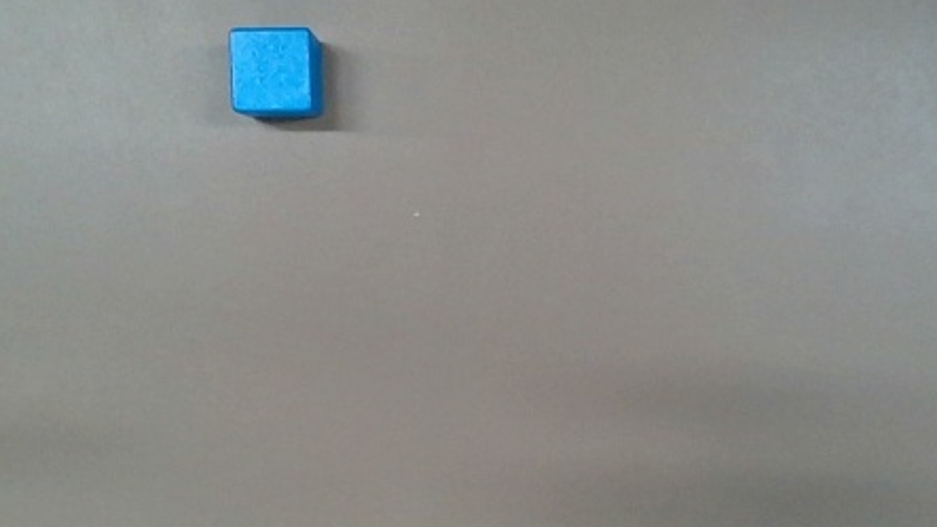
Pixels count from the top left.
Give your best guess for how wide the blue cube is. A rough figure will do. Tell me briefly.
Close to 2 inches.
